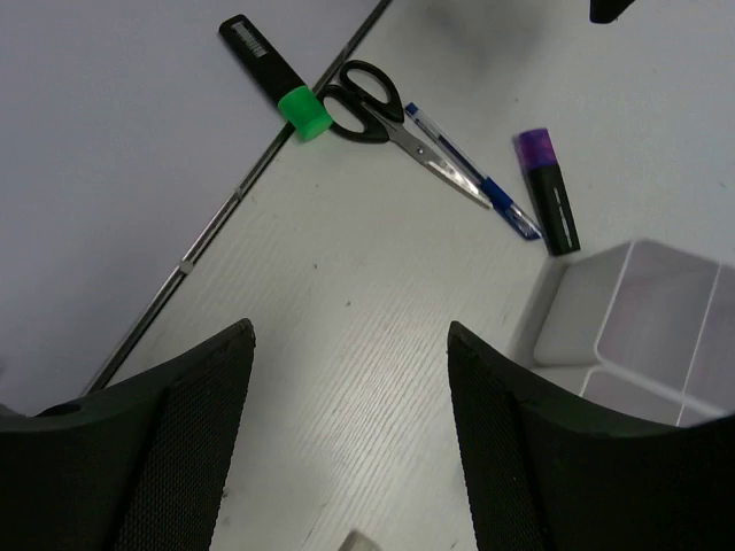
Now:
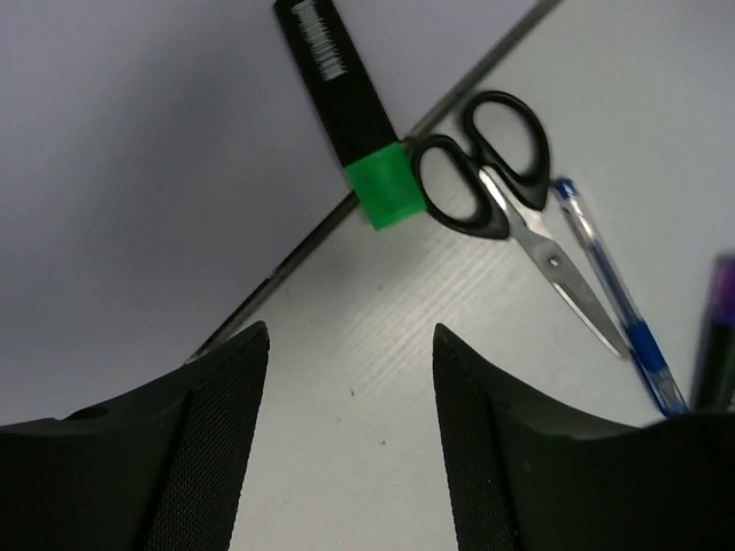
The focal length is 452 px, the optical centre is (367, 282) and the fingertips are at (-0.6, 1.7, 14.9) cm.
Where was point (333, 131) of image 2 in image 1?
[266, 83]
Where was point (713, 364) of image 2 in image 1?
[540, 196]
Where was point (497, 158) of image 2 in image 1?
[368, 95]
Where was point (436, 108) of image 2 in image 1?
[324, 77]
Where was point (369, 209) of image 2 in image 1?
[298, 129]
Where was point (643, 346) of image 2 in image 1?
[495, 193]
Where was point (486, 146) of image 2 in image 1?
[359, 89]
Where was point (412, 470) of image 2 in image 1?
[377, 322]
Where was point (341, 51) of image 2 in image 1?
[263, 43]
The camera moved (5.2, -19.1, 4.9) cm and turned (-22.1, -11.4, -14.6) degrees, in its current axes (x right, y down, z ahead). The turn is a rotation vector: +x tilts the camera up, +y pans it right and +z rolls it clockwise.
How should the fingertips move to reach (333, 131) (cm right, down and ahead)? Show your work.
Match in image 1: (266, 83)
Lens distortion: small
Without the rotation = (266, 83) rotated by (22.1, 11.4, 14.6) degrees = (436, -191)
Parallax in y = -191 - 131 = -322 px
Pixels from centre = -191 - 282 = -473 px
Depth = (focal length · move down - pixels from centre · move ahead) / parallax = (452 · (-19.1) - (-473) · 4.9) / (-322) = (-8633.2 - (-2317.7)) / (-322) = -6315.5 / (-322) = 19.6 cm
Right of the camera = (x - centre x) · depth / focal length = (333 - 367) · 19.6 / 452 = -1.5 cm
Down from the camera = (y - centre y) · depth / focal length = (131 - 282) · 19.6 / 452 = -6.5 cm
From the fingertips = (right, down, depth) - fingertips = (-1.5, -6.5, 19.6) - (-0.6, 1.7, 14.9) = (-0.9, -8.2, 4.7) cm
Between the fingers? no
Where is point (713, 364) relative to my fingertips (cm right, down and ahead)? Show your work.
Match in image 1: (540, 196)
Lens distortion: small
Without the rotation = (540, 196) rotated by (22.1, 11.4, 14.6) degrees = (739, 45)
Parallax in y = 45 - 364 = -319 px
Pixels from centre = 45 - 282 = -237 px
Depth = (focal length · move down - pixels from centre · move ahead) / parallax = (452 · (-19.1) - (-237) · 4.9) / (-319) = (-8633.2 - (-1161.3)) / (-319) = -7471.9 / (-319) = 23.4 cm
Right of the camera ≈ 18.2 cm
Down from the camera ≈ 4.3 cm
From the fingertips = (right, down, depth) - fingertips = (18.2, 4.3, 23.4) - (-0.6, 1.7, 14.9) = (18.8, 2.6, 8.5) cm
Between the fingers? no
